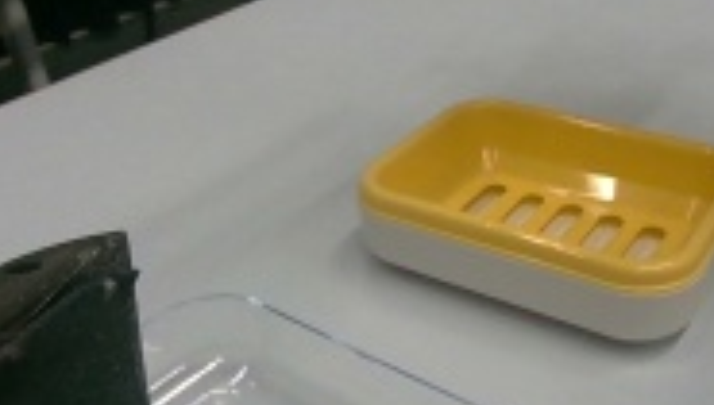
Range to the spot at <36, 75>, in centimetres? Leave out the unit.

177.1

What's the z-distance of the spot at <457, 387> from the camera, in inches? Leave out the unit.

10.3

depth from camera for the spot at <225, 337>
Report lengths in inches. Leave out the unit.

11.0

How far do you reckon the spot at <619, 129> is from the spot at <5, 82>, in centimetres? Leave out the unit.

202.3

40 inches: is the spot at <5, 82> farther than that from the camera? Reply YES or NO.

YES.

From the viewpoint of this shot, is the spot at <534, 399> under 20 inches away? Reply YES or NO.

YES.

